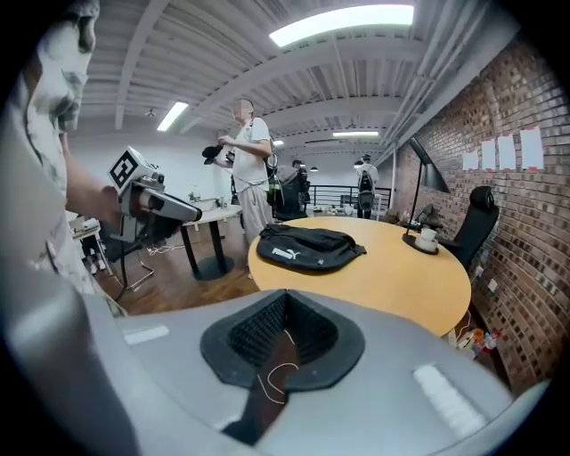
Identify whichever of point 181,299 and point 334,283 lies farther from the camera. Answer in a sentence.
Of point 181,299 and point 334,283, the more remote from the camera is point 181,299.
need distance point 314,276 to point 183,127
Answer in a sentence.
The distance separating point 314,276 and point 183,127 is roughly 425.5 centimetres.
Say how far point 334,283 is from point 337,239. Answer in a sentence.
distance from point 334,283 to point 337,239 is roughly 17.5 centimetres
How much distance separates the camera from point 337,239? Answer in a sentence.
Point 337,239 lies at roughly 46.0 centimetres from the camera.
How far from the camera would you say point 183,127 is? Answer in a sentence.
As far as I can tell, point 183,127 is 246.8 centimetres from the camera.
